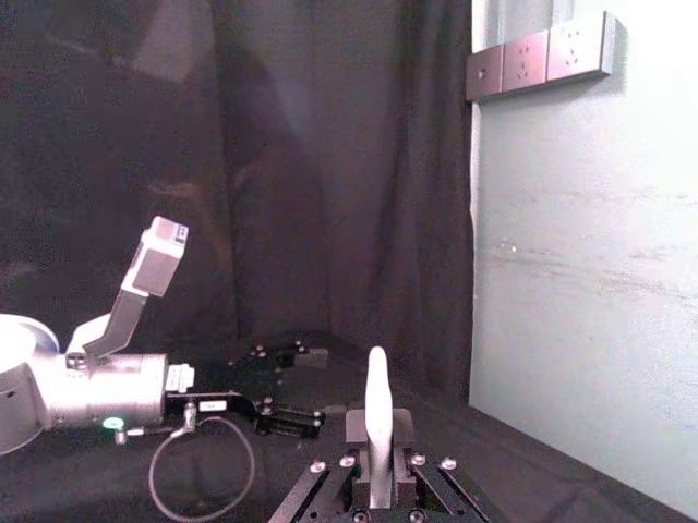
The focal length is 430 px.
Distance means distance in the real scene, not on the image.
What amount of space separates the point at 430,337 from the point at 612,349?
0.350m

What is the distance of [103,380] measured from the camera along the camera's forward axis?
334mm

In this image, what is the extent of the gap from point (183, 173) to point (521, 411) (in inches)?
31.38

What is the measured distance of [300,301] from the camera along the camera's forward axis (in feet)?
2.971

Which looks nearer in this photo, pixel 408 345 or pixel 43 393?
pixel 43 393

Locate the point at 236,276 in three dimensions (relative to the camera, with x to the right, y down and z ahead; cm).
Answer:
(-21.9, 2.6, 83.8)

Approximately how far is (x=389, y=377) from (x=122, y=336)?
0.447 meters

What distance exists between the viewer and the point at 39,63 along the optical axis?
25.12 inches

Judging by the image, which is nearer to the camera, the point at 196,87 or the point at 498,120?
the point at 196,87

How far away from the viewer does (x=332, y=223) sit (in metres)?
0.886

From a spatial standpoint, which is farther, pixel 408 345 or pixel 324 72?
pixel 408 345

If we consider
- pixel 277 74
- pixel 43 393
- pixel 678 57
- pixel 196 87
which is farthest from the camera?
pixel 277 74

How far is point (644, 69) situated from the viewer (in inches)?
25.26

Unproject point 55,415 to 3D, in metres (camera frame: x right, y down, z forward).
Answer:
(-0.224, 0.117, 0.326)

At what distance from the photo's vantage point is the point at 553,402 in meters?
0.808

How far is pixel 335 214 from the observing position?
34.73 inches

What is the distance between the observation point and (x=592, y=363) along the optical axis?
742 millimetres

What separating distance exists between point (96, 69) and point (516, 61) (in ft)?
2.340

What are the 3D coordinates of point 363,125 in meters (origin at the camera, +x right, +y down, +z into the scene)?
(0.031, -0.275, 0.861)

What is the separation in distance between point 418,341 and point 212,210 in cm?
51.3

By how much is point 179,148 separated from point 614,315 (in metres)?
0.789

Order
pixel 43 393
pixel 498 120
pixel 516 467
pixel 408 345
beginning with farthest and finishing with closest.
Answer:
pixel 408 345
pixel 498 120
pixel 516 467
pixel 43 393

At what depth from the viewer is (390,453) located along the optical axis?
142mm
